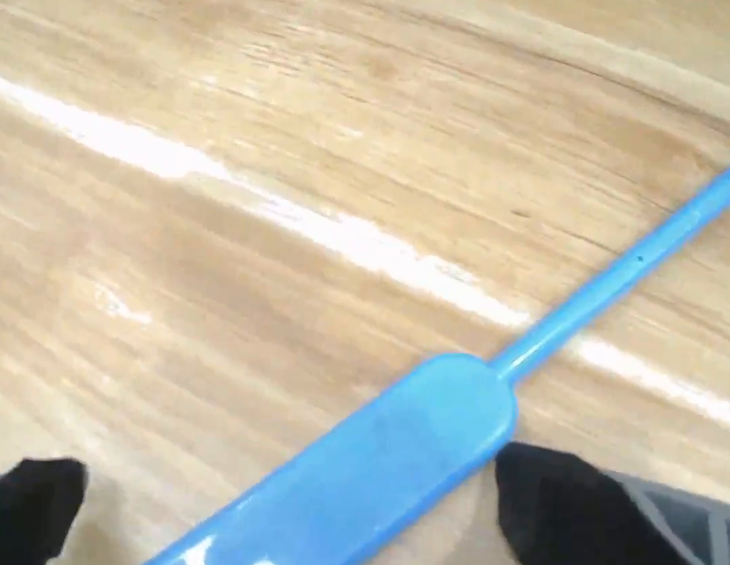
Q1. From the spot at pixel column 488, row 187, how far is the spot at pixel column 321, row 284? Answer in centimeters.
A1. 4.6 cm

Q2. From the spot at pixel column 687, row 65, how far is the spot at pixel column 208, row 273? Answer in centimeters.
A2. 13.7 cm

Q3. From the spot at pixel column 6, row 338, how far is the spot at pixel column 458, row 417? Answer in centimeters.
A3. 9.7 cm

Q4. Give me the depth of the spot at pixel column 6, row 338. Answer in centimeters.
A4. 13.4 cm

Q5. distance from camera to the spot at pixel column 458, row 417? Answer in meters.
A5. 0.121 m

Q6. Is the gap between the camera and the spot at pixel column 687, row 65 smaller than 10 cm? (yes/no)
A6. No

